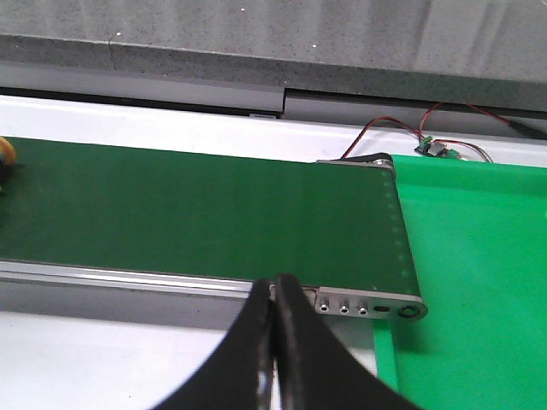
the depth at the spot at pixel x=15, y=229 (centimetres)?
~32.2 centimetres.
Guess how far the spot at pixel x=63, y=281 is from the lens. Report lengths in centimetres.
~30.8 centimetres.
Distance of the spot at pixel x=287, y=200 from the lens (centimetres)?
~35.7 centimetres.
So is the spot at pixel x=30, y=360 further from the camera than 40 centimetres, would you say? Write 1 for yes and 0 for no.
0
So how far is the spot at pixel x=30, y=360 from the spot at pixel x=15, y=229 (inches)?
~3.9 inches.
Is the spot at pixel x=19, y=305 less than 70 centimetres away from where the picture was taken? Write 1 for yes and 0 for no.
1
